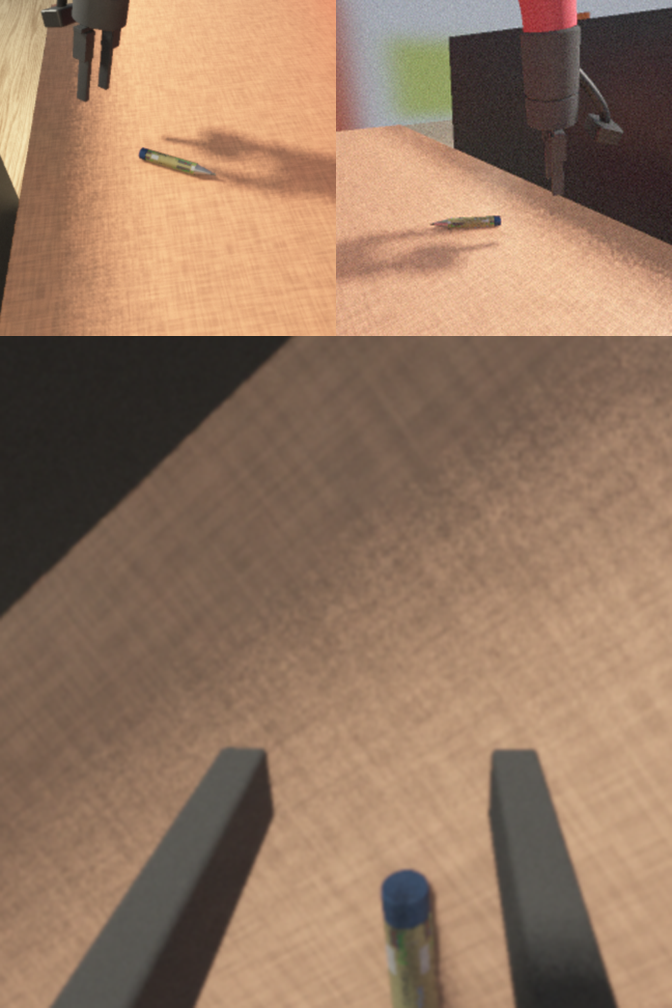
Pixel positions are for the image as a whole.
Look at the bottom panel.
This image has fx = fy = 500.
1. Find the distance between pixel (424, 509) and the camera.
0.159 m
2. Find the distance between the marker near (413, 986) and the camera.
0.198 m
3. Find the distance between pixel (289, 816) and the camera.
0.217 m
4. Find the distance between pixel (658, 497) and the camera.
0.131 m
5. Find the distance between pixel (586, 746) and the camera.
0.163 m
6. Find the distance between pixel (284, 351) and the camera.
0.160 m
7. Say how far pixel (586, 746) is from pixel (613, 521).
0.076 m
